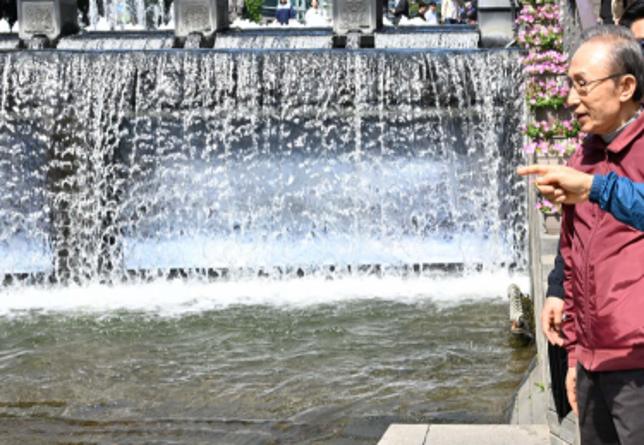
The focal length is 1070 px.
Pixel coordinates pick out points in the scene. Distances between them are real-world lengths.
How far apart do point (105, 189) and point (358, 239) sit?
344 centimetres

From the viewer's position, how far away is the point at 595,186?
2683mm

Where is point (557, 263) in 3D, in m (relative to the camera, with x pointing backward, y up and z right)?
(-3.55, -0.14, 0.79)

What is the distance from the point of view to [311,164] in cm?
1442

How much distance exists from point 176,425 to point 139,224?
770cm

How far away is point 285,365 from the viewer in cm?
883

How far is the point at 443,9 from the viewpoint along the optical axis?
26699mm

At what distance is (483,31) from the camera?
18.3 m

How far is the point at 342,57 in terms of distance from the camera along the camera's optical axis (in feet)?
45.7

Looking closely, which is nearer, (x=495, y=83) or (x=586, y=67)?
(x=586, y=67)

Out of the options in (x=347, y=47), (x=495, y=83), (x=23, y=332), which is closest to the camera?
(x=23, y=332)

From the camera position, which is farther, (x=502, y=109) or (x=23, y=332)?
(x=502, y=109)

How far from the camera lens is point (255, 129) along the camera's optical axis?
14388 mm

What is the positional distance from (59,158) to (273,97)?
296 centimetres

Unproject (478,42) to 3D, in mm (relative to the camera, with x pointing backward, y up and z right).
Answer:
(-18477, 3148, 2724)

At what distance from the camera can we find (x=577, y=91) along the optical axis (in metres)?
2.99

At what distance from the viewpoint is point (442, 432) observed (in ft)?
17.5

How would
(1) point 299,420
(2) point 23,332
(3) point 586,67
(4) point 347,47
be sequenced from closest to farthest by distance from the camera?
(3) point 586,67, (1) point 299,420, (2) point 23,332, (4) point 347,47

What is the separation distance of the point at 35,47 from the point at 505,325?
12.3m

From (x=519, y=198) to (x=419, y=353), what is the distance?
527cm

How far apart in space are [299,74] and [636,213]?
38.0 feet

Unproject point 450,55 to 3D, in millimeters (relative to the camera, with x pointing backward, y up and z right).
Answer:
(-13931, 2188, 1689)

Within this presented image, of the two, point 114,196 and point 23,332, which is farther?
point 114,196
